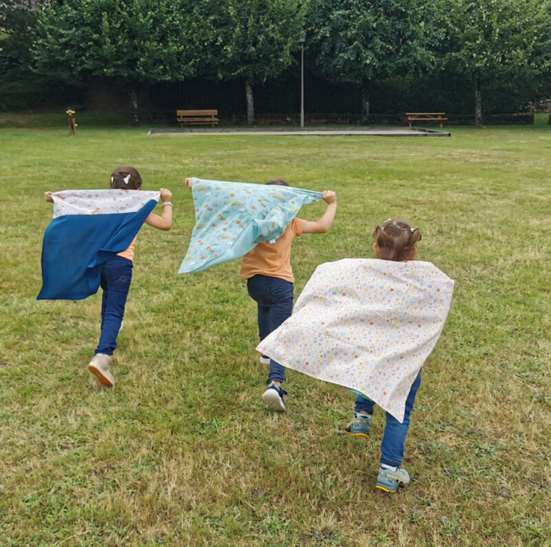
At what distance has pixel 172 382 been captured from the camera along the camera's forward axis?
13.2 feet

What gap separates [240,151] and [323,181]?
6.47m

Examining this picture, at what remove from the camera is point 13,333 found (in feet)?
15.9

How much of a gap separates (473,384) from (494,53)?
104ft

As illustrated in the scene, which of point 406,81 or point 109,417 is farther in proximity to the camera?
point 406,81

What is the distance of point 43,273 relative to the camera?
13.7 feet

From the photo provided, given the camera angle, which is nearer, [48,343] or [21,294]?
[48,343]

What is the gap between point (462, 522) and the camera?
270 centimetres

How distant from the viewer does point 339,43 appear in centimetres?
3047

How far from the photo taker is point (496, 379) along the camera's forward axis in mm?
4074

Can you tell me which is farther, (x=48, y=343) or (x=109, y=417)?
(x=48, y=343)

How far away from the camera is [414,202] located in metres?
10.2

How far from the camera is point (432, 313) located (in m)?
2.93

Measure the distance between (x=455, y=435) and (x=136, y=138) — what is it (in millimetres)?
22068

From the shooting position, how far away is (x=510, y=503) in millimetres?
2812

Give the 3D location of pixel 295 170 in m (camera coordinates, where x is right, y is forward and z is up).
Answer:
(0.54, 13.98, 2.74)

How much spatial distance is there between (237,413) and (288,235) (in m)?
1.30

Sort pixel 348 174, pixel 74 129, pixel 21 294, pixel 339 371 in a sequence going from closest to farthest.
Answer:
pixel 339 371
pixel 21 294
pixel 348 174
pixel 74 129

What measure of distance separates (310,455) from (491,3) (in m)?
34.0

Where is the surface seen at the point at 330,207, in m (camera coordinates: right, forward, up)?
(0.41, 3.92, 0.50)

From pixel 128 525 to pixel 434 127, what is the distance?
1331 inches

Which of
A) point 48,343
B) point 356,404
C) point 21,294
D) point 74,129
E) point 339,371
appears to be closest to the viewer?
point 339,371

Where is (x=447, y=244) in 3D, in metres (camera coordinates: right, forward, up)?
(2.49, 7.61, 0.42)
